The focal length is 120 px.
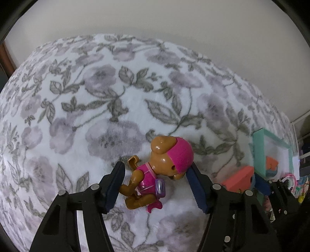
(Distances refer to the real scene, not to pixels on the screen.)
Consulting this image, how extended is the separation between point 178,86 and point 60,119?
0.675ft

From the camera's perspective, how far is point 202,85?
0.208 meters

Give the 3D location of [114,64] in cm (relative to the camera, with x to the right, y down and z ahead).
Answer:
(-7.8, -13.5, 19.6)

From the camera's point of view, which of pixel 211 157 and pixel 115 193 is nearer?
pixel 115 193

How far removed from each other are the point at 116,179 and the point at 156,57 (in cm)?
24.2

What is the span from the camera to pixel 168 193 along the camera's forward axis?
0.134 m

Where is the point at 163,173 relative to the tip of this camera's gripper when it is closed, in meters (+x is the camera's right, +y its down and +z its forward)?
(0.008, 0.001, -0.030)

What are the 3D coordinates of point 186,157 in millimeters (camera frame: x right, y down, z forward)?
(27, 21, 98)

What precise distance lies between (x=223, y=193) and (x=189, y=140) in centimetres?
10.4

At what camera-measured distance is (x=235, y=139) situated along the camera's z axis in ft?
0.587

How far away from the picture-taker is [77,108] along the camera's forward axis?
153 millimetres

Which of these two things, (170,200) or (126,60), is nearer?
(170,200)

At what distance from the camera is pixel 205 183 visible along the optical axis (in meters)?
0.080

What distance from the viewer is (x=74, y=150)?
0.434 ft

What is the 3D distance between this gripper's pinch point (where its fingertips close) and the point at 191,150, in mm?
47

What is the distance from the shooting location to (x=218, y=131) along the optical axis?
17.7cm

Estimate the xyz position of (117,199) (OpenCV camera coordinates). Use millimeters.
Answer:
(-44, 79, 123)

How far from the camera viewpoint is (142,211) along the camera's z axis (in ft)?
0.397

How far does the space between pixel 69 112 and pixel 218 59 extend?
0.394 m

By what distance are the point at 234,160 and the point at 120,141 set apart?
18.3 centimetres

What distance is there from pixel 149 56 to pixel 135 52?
3.3cm

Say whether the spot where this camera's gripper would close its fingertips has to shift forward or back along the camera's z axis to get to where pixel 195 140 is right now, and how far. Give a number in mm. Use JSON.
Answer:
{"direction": "forward", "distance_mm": 34}

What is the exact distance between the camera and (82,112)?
152mm

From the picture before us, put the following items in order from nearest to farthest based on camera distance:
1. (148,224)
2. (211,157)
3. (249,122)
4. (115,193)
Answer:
(115,193)
(148,224)
(211,157)
(249,122)

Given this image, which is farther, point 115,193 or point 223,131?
point 223,131

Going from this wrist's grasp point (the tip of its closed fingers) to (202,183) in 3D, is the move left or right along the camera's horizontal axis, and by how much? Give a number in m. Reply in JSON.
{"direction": "right", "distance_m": 0.037}

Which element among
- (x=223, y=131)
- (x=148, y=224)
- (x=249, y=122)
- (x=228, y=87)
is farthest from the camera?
(x=228, y=87)
